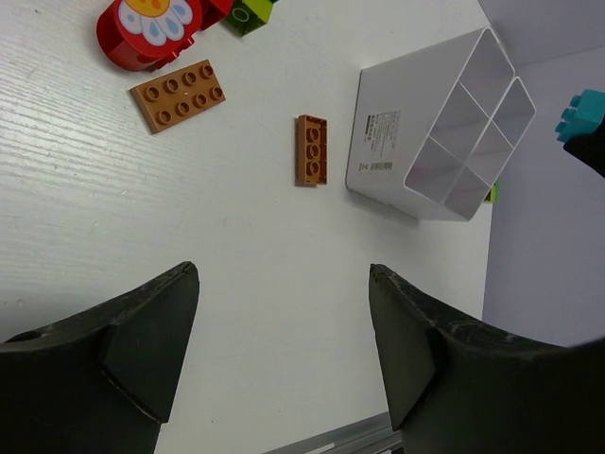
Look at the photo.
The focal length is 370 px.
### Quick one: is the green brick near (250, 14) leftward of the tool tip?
Yes.

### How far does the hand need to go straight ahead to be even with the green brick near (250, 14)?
22.1 cm.

